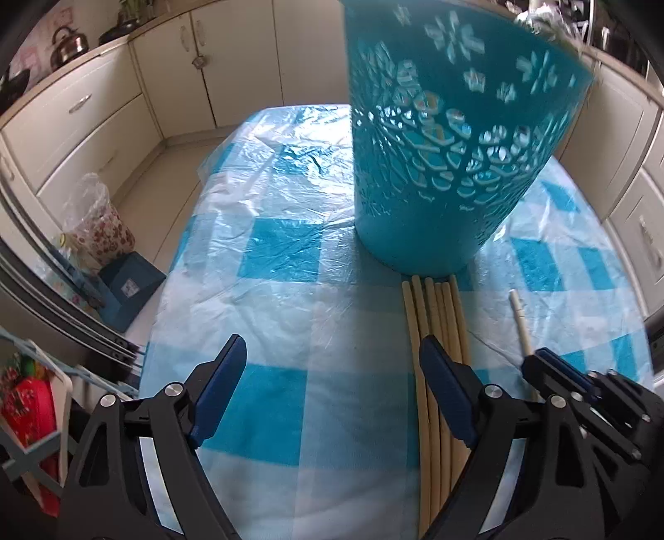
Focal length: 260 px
From the lens, the teal cut-out plastic basket at [452, 137] is about 0.077 meters away.
From the lens, the box at [125, 287] is about 0.641 meters away.
From the lens, the point at [330, 439] is about 0.111 meters away.
From the lens, the point at [208, 80] is about 0.828 meters away.
From the lens, the point at [450, 193] is about 0.100 meters away.
From the lens, the point at [256, 305] is about 0.155 meters away.
In the depth comparison of the point at [506, 411] and the point at [307, 63], the closer one is the point at [506, 411].
The point at [200, 231] lies at roughly 0.185 meters from the camera.
